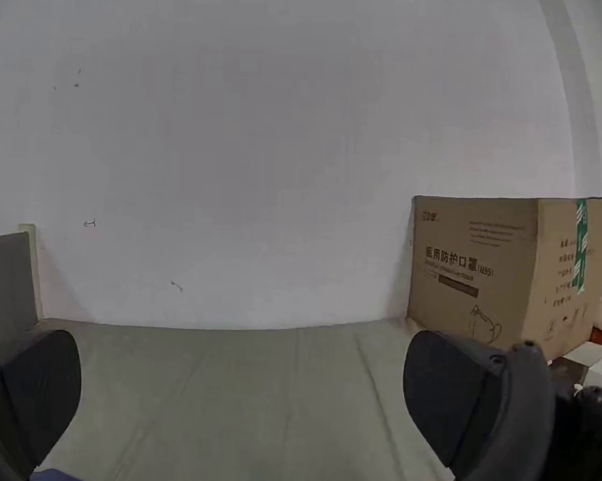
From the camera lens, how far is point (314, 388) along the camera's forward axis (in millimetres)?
754

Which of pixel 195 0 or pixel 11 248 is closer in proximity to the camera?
pixel 11 248

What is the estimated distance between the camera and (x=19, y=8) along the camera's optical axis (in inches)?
26.37

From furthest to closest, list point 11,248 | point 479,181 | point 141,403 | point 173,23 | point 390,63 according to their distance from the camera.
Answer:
point 479,181, point 390,63, point 173,23, point 11,248, point 141,403

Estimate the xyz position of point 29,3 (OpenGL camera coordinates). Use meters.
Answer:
(-1.182, 1.046, -0.683)

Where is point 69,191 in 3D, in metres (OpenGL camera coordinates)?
(-0.848, 0.160, -0.897)

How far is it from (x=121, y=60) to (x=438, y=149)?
4.387 ft

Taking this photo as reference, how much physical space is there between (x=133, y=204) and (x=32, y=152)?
50.3cm

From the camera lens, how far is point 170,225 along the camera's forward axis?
1009 millimetres

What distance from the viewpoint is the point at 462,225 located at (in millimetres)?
939

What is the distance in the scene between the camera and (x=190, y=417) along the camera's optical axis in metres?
0.587

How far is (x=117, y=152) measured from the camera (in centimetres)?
92.3

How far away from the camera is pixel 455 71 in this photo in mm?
1174

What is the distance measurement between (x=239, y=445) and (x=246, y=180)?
2.690 ft

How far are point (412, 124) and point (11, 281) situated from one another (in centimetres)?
163.3

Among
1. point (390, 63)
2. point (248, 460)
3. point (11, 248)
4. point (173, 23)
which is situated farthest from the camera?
point (390, 63)

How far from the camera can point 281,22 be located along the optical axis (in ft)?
3.215

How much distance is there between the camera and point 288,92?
1032 millimetres

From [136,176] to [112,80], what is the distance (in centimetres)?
39.4

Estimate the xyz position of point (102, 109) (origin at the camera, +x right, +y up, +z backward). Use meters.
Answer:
(-0.719, 0.471, -0.881)

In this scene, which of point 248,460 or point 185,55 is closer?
point 248,460

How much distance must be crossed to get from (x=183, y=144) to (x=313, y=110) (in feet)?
1.622

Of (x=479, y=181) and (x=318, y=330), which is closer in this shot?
(x=318, y=330)
